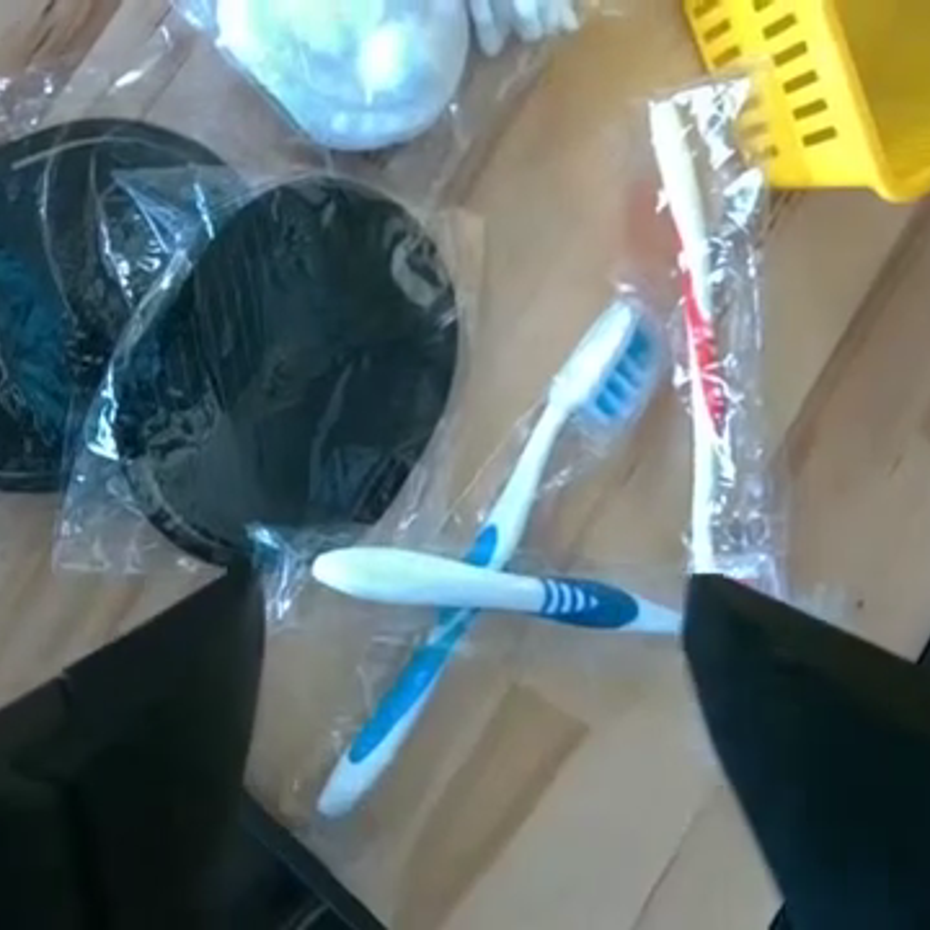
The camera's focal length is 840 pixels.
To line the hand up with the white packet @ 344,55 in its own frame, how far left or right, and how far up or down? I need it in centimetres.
left 2 cm and up 8 cm
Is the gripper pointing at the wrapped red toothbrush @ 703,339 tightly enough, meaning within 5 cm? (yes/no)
no
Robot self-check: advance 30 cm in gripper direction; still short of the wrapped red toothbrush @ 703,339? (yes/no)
no
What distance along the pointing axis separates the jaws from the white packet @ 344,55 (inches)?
about 5 in
